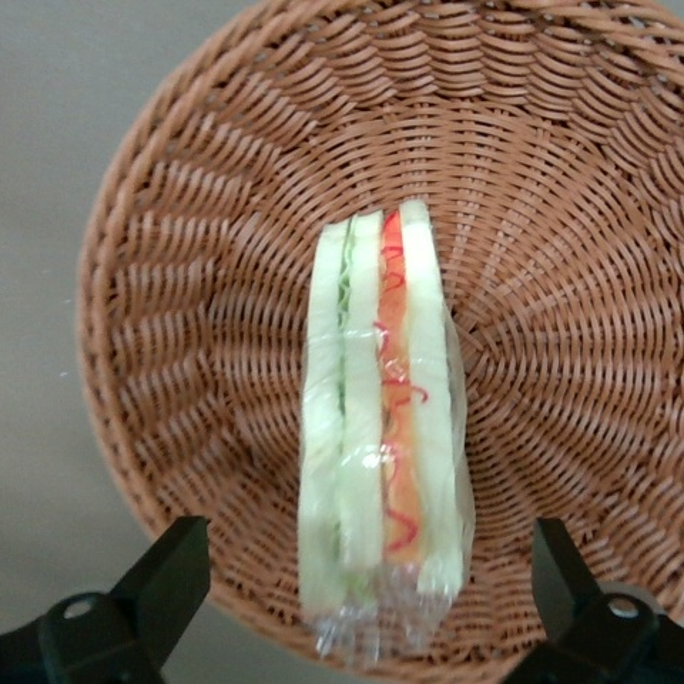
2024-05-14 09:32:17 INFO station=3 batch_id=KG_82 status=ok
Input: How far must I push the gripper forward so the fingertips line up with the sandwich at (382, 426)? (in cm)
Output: around 1.3 cm
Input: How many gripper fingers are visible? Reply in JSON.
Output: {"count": 2}
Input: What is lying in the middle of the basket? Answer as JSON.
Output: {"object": "wrapped sandwich"}
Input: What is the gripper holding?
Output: The gripper isn't holding anything.
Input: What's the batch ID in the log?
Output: It's KG_82.
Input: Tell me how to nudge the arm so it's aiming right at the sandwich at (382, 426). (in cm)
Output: right: 0.2 cm and up: 2.7 cm
